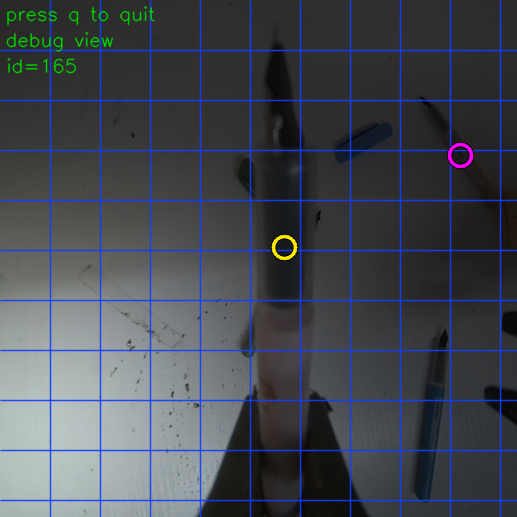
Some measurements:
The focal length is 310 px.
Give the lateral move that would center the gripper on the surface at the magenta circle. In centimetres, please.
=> right: 17.3 centimetres
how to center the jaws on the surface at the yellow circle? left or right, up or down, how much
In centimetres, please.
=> right: 0.1 centimetres, up: 6.0 centimetres
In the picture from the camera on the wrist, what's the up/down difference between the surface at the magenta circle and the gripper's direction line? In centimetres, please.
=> up: 1.8 centimetres
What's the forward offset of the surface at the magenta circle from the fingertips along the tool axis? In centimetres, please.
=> ~23.6 centimetres
